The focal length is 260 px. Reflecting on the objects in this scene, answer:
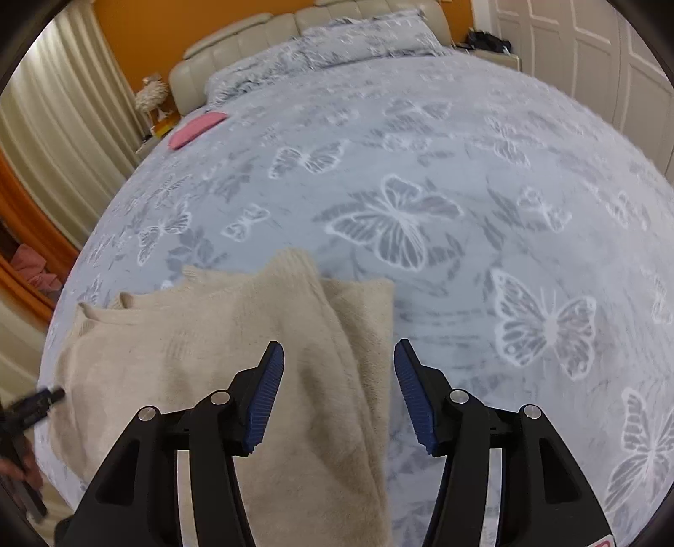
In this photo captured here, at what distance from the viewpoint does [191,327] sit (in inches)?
8.98

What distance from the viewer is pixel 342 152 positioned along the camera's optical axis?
0.360 meters

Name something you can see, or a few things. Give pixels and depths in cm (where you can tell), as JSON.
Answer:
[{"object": "sweater", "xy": [236, 336], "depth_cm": 18.8}, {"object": "pillows", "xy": [329, 40]}]

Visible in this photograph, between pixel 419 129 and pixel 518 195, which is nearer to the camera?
pixel 518 195

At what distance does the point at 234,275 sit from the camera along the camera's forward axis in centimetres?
25.0

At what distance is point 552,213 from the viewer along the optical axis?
0.210m

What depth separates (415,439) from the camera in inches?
5.65

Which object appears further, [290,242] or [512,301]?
[290,242]

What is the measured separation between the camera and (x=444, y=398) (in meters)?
0.071

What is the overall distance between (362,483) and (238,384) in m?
0.092

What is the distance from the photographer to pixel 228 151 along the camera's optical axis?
502 millimetres

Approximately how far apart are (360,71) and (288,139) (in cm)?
60.2

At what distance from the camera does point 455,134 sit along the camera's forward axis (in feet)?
1.095

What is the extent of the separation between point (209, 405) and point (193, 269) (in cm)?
25.9

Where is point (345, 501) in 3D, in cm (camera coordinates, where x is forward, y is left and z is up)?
(10.4, -0.3, -11.8)

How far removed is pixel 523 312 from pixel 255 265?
0.845 feet

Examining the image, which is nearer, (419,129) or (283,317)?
(283,317)

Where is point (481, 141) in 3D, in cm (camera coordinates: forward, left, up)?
(31.0, -21.6, 21.5)
